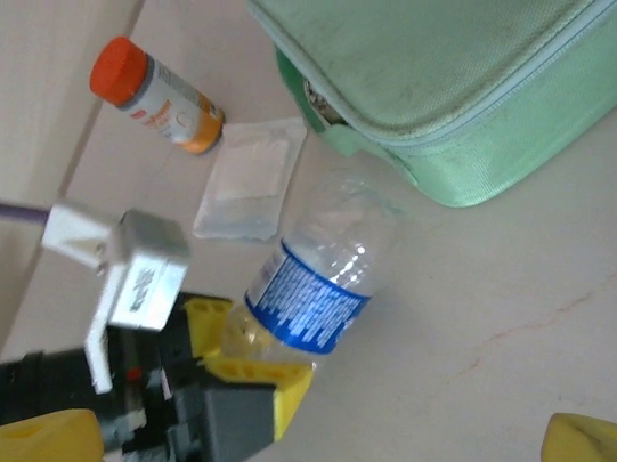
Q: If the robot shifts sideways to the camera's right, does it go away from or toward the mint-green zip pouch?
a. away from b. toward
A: b. toward
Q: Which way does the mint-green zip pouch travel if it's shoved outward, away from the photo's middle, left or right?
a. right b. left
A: a. right
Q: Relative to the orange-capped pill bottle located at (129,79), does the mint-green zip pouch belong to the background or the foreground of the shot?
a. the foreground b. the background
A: a. the foreground
